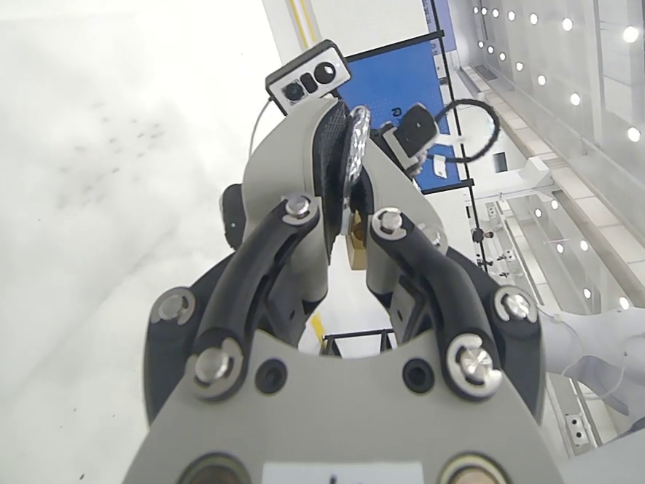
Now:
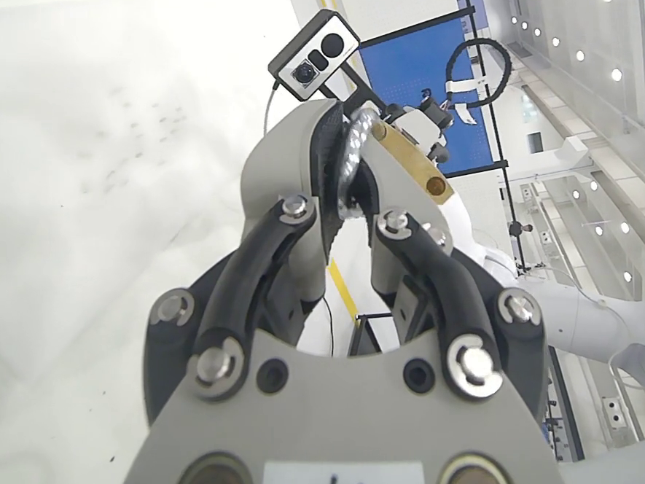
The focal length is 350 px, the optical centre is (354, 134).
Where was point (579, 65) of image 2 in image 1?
[541, 89]
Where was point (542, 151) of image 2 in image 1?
[506, 171]
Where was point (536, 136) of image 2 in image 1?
[501, 156]
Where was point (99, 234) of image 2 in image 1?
[73, 249]
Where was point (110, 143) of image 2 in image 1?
[87, 158]
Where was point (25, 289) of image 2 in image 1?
out of view
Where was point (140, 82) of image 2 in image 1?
[119, 97]
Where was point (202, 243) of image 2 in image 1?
[174, 260]
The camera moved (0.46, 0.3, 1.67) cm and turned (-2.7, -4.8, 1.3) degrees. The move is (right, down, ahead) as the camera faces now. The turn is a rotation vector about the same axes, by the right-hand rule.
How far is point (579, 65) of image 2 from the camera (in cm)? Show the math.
In image 1: (541, 89)
Lens distortion: small
Without the rotation = (541, 89) rotated by (2.7, 4.8, -1.3) degrees = (581, 65)
Shift in x = 581 - 579 = 2 px, too small to triangulate
Depth by eye ~ 883.6 cm
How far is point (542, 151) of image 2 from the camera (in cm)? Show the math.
In image 1: (506, 171)
Lens distortion: small
Without the rotation = (506, 171) rotated by (2.7, 4.8, -1.3) degrees = (542, 152)
Shift in y = 152 - 151 = 1 px, too small to triangulate
Depth by eye ~ 821.2 cm
